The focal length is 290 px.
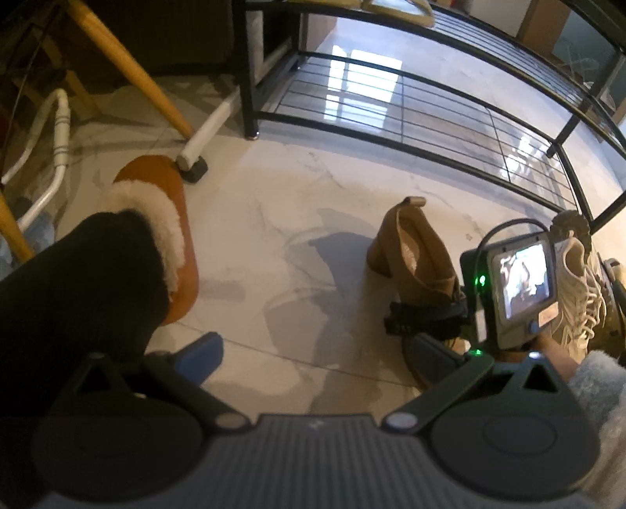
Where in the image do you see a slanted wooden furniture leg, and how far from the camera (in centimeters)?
(128, 66), 27.7 centimeters

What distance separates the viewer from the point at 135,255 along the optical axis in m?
0.236

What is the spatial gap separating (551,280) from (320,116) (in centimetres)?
50.6

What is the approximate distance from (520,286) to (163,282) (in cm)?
32.9

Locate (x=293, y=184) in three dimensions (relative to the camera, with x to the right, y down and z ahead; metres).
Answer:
(-0.032, -0.130, 0.443)

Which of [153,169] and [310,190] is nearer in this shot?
[153,169]

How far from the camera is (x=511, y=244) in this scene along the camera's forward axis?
162 mm

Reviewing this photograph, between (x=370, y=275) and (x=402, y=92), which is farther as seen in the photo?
(x=402, y=92)

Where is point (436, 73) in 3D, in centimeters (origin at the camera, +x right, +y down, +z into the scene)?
(38.8, -61.3, 70.6)

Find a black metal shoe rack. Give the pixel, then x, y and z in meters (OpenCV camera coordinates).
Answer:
(430,112), at (0.274, -0.365, 0.576)

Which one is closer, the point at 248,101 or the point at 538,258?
the point at 538,258

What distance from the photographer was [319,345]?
0.343 m

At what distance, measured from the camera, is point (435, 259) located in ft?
1.026

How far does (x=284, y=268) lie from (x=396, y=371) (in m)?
0.197

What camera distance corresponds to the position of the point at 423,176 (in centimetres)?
47.6

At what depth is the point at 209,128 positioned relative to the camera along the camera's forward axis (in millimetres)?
389

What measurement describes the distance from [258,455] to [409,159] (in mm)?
536

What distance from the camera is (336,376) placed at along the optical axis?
1.077 feet

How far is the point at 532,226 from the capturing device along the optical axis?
459 mm
